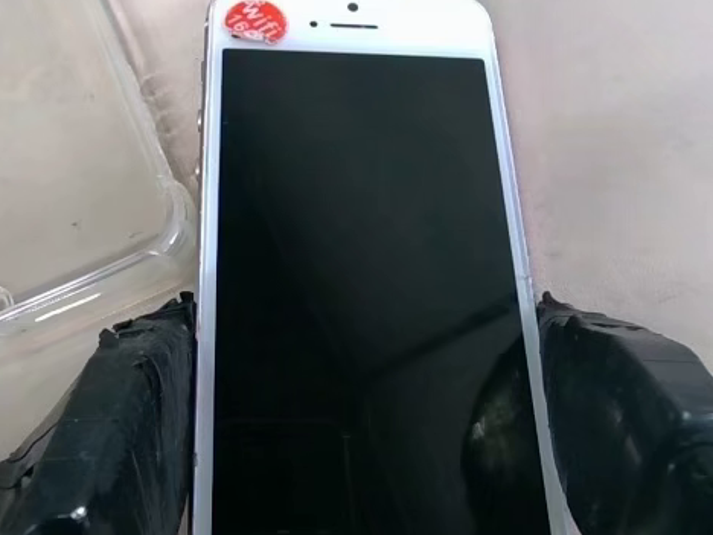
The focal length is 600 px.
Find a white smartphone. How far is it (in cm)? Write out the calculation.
Location: (335, 436)
Endpoints: (200, 314), (533, 314)
Apparent size = 533 − 200 = 333 px
Physical size ≈ 5.5 cm
Depth = focal length × physical size / apparent size = 600 × 5.5 / 333 = 9.9 cm
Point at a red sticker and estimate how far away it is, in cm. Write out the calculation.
Location: (250, 20)
Endpoints: (227, 15), (285, 25)
Apparent size = √((285 − 227)² + (25 − 15)²) = 59 px
Physical size ≈ 1.2 cm
Depth = focal length × physical size / apparent size = 600 × 1.2 / 59 = 12.2 cm
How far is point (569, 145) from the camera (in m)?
0.122
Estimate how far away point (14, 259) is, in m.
0.112
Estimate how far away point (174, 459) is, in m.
0.080
